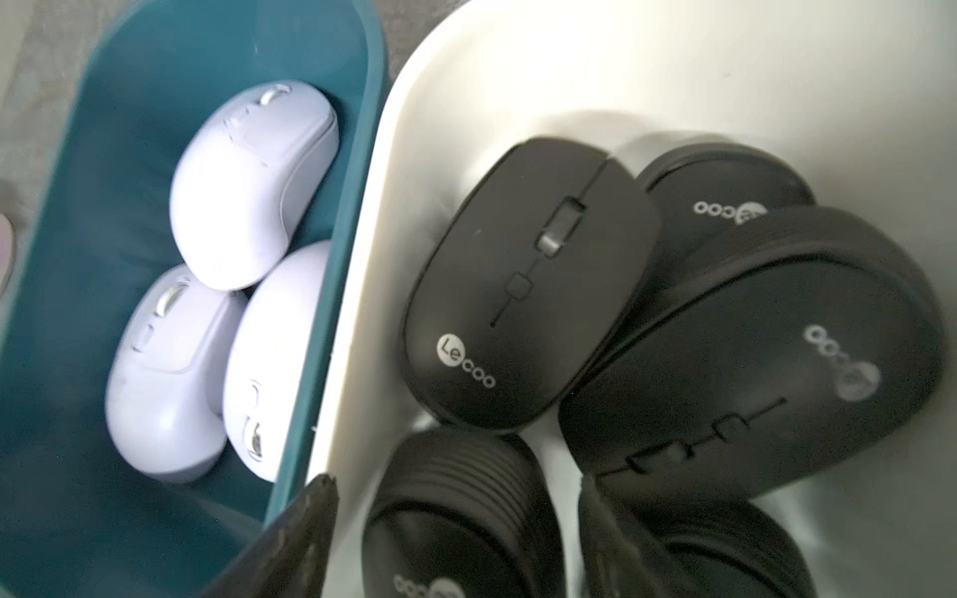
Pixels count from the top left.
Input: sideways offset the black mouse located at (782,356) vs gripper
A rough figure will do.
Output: 73 mm to the right.
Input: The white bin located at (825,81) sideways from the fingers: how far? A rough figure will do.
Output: 103 mm to the right.
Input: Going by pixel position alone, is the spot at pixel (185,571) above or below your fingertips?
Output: Below.
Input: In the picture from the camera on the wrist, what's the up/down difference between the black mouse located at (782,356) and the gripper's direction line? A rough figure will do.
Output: 43 mm up.
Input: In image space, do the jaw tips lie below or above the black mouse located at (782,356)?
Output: Below.
